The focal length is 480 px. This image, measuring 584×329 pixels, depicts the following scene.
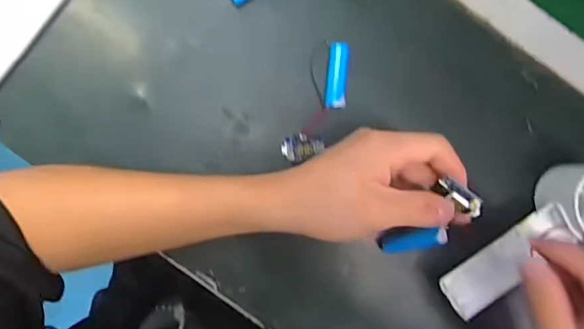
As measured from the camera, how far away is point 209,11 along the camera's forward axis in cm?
39.9

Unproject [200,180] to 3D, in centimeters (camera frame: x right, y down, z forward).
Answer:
(-6.2, 1.1, 32.7)

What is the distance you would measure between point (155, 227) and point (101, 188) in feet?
0.144

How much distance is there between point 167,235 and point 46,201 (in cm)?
7.8

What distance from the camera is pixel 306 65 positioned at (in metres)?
0.387

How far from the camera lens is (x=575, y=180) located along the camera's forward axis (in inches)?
13.70

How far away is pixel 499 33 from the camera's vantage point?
15.47 inches

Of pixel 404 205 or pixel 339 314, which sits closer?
pixel 404 205

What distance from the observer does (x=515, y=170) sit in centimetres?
40.1

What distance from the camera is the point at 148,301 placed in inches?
18.01

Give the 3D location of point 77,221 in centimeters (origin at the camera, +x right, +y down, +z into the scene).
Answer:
(-13.7, 3.6, 30.9)

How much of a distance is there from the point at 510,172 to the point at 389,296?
144 mm

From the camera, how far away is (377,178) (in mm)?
292

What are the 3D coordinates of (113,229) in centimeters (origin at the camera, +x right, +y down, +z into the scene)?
(-11.7, 4.2, 31.6)

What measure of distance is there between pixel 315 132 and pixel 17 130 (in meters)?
0.234

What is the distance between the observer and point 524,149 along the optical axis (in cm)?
39.8

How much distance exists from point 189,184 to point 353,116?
136 millimetres

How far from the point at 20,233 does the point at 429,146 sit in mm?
264

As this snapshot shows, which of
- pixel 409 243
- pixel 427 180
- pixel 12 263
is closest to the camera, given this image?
pixel 12 263

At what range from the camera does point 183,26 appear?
1.309 ft

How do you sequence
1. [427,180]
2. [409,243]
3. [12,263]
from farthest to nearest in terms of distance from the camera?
[409,243], [427,180], [12,263]

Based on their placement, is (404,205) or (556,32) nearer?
(404,205)

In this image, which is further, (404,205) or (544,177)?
(544,177)
